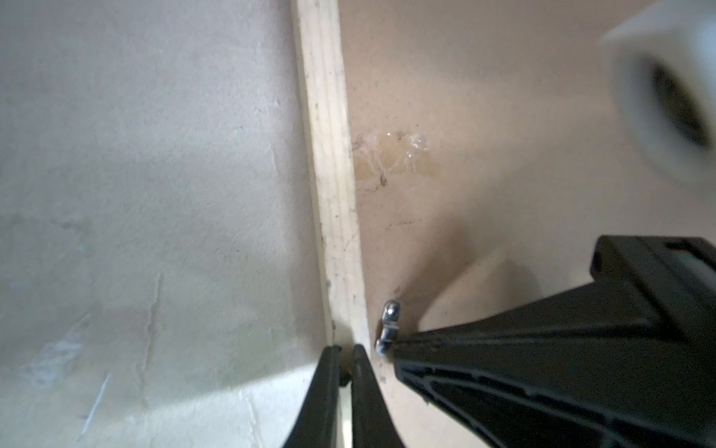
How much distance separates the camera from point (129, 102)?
90 mm
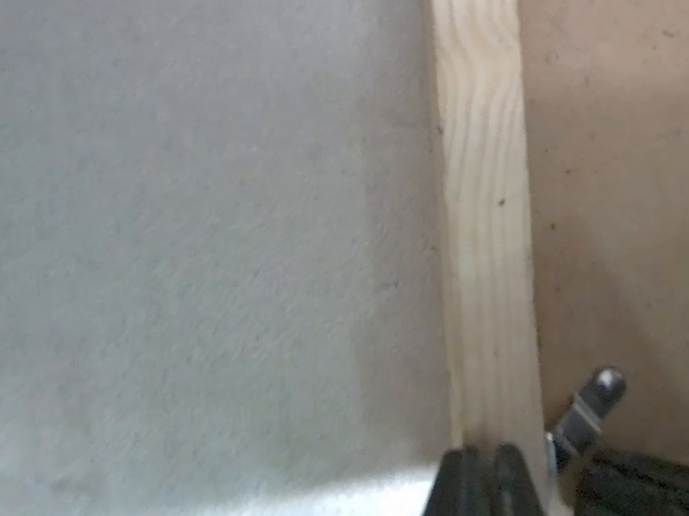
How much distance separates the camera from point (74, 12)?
108 mm
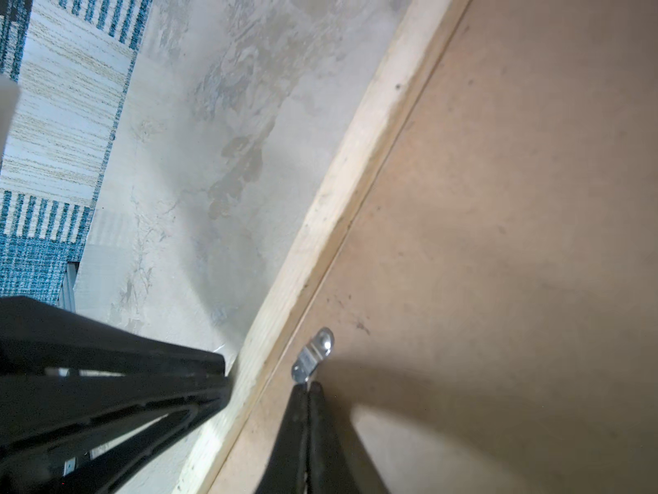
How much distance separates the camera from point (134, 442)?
98 mm
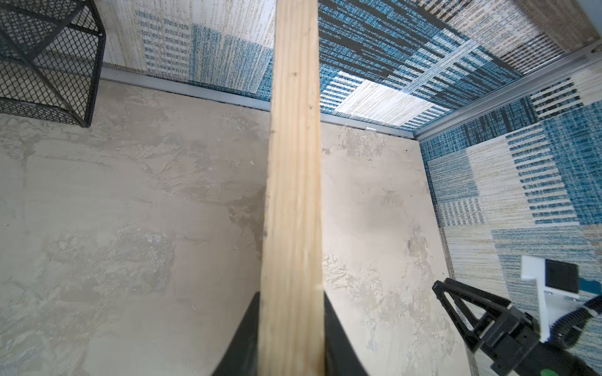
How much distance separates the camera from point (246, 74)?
407 mm
